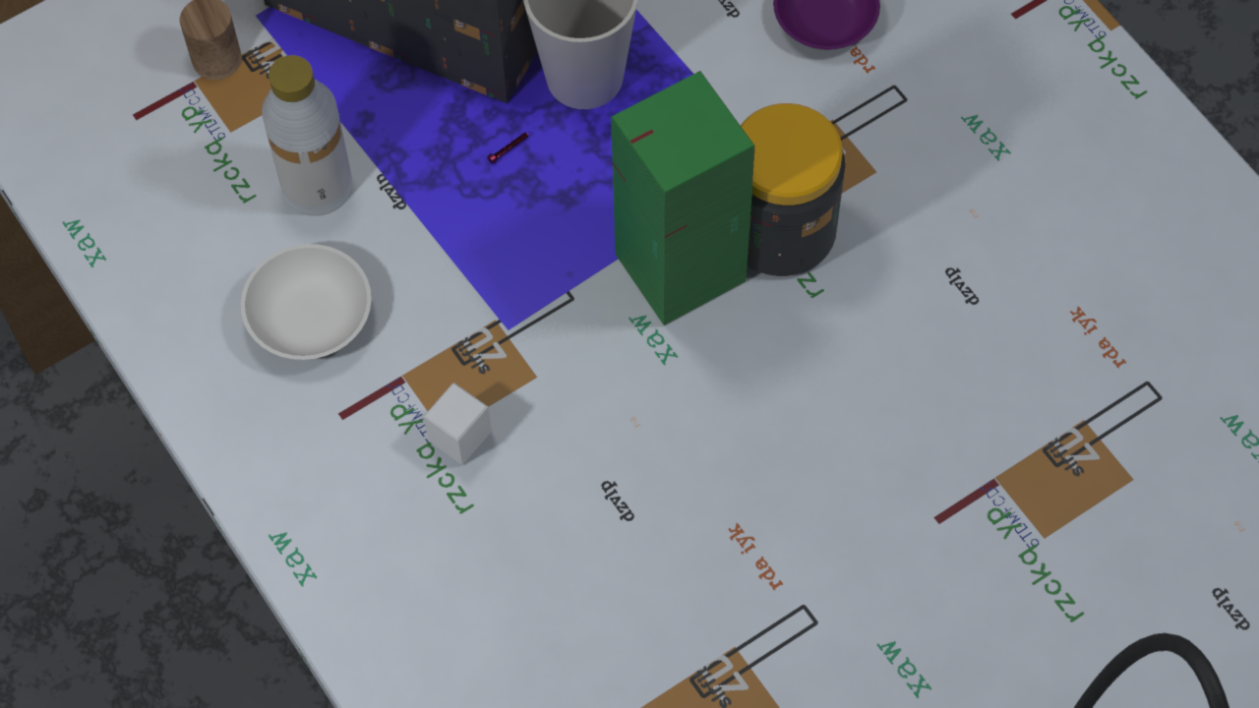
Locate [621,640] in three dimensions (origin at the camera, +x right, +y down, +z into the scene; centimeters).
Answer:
(-0.6, 19.3, 168.6)

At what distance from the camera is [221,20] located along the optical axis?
1846 mm

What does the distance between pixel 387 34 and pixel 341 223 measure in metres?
0.150

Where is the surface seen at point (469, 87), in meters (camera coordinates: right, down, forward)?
(-0.120, -0.200, 1.878)

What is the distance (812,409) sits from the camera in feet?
5.777

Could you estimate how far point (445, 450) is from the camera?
174.3cm

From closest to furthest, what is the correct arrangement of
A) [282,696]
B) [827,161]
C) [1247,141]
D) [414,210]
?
1. [827,161]
2. [414,210]
3. [282,696]
4. [1247,141]

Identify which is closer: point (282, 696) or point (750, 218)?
point (750, 218)

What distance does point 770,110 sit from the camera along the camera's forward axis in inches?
68.29

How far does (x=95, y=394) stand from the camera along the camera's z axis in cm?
276.6

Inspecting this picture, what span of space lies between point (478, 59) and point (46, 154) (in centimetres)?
33.0

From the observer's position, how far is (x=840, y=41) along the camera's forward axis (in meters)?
1.889

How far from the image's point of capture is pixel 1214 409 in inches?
69.21

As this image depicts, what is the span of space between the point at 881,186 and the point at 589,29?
0.249m

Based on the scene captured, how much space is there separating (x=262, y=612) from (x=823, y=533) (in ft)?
3.537

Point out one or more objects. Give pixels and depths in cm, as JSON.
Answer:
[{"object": "jar", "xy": [793, 188], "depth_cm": 170.7}, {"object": "block", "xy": [457, 423], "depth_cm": 171.1}]

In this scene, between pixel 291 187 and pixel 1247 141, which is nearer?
pixel 291 187

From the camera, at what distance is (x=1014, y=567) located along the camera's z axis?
170.7 centimetres
